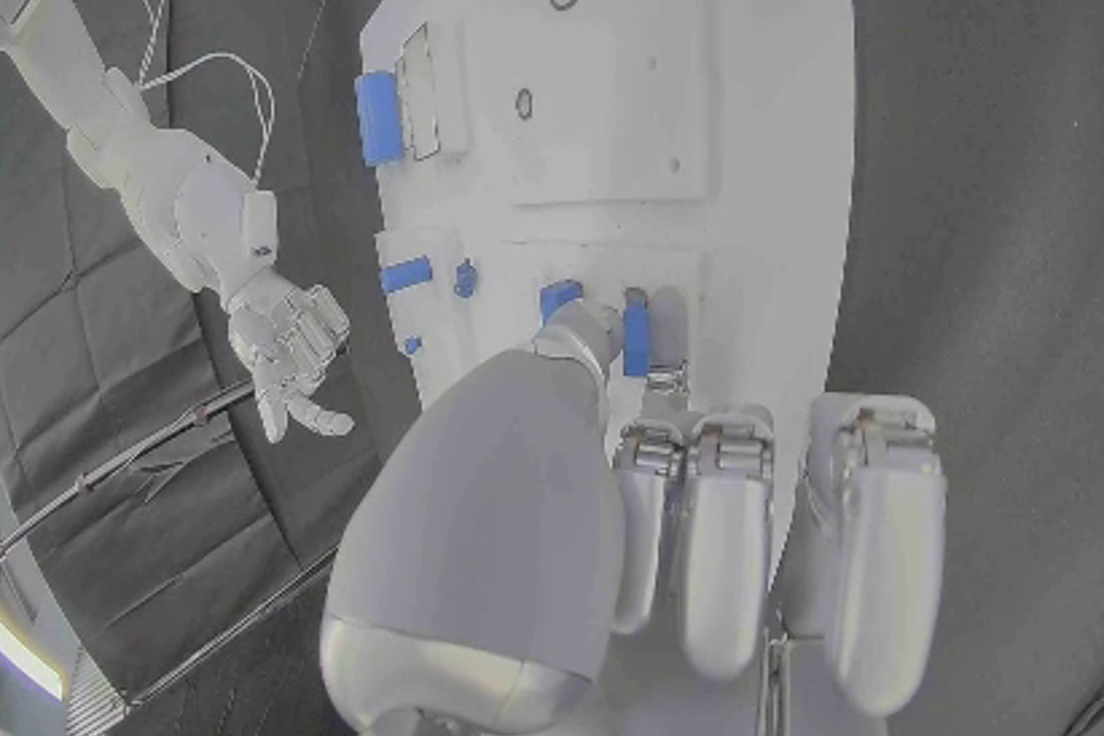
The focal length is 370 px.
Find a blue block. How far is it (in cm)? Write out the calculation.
Location: (377, 95)
Edge pixels: (373, 73), (384, 161)
Size in pixels = √((384 - 373)² + (161 - 73)²) = 89 px
Physical size ≈ 6.0 cm
Depth = focal length · physical size / size in pixels = 370 · 6.0 / 89 = 24.9 cm
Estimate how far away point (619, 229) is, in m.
0.153
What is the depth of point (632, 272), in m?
0.148
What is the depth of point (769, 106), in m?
0.097
